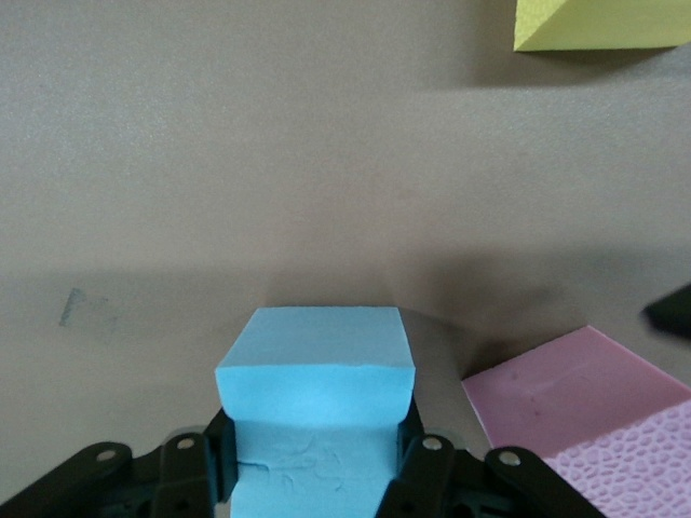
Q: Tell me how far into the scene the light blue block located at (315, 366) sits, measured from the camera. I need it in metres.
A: 0.123
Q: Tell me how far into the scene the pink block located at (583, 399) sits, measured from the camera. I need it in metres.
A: 0.138
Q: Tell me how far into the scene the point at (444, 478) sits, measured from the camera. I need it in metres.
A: 0.097
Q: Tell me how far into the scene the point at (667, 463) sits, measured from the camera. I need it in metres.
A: 0.122
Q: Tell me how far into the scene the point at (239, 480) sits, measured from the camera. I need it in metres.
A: 0.131
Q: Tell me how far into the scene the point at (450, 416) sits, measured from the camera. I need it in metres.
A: 0.187
